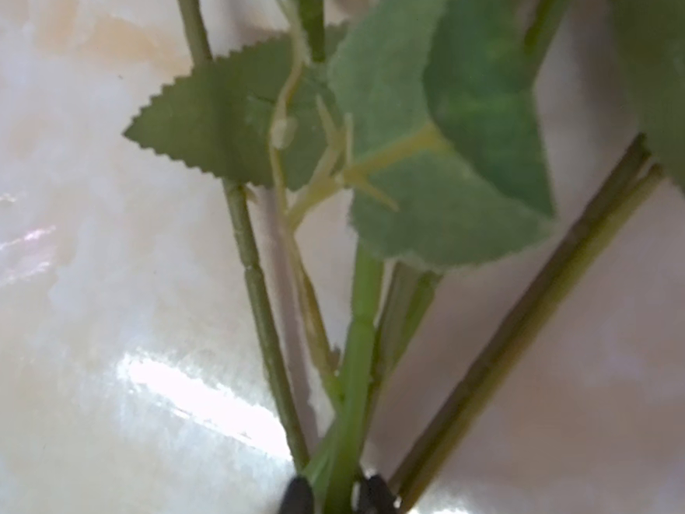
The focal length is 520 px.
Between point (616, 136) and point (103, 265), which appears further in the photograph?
point (103, 265)

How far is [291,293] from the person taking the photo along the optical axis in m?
0.113

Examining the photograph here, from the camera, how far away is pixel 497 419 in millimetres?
111

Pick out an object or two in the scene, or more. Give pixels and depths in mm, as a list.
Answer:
- glossy bench (188,386): 122 mm

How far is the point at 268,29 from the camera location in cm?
10.3

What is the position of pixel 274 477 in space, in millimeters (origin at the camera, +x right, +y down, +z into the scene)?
(-16, 46, 122)

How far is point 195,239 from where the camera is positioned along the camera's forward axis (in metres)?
0.115

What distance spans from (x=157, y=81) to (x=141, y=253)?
36 mm

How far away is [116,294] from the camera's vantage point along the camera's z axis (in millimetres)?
121

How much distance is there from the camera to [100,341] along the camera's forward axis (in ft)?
0.405

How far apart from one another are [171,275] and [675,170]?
0.102 metres

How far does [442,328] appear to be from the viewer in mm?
109

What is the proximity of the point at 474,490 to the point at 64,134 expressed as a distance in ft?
0.381

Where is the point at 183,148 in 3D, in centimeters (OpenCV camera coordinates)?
(-3.4, -2.2, 11.0)

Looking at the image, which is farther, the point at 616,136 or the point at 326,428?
the point at 326,428

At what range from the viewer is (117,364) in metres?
0.124

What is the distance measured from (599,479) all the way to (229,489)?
3.13 inches
